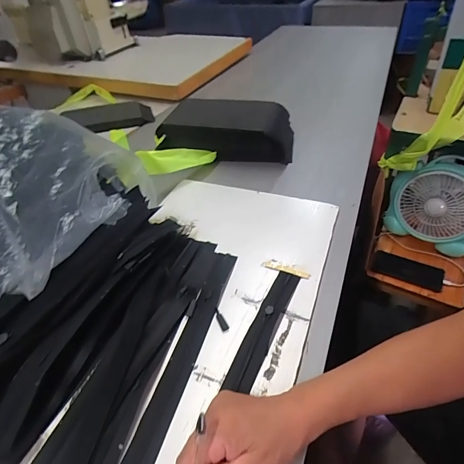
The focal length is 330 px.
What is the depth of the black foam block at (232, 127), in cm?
75.1
